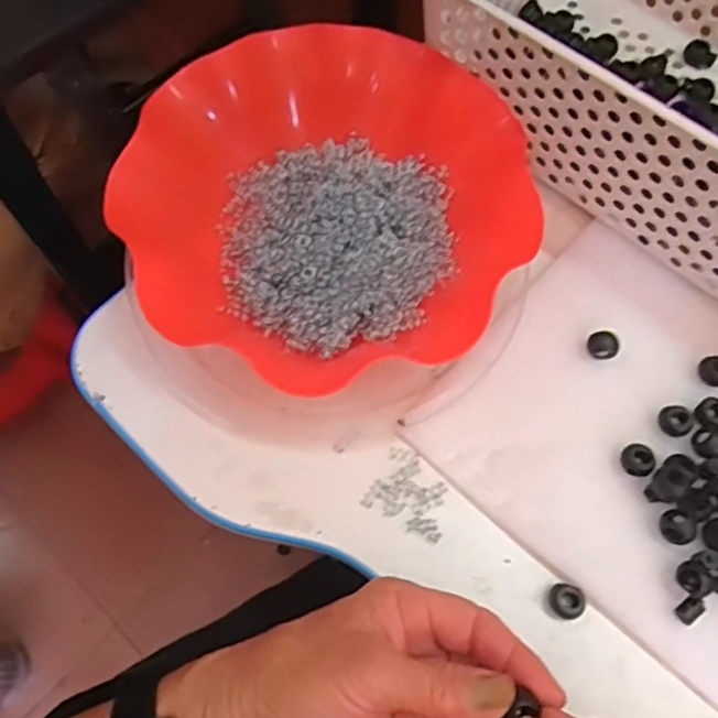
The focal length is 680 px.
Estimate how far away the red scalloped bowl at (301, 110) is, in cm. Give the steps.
Edges: (104, 210), (542, 210)
Physical size ≈ 25.5 cm
Apparent size = 542 − 104 = 438 px
Depth = focal length × physical size ÷ apparent size = 680 × 25.5 ÷ 438 = 39.6 cm
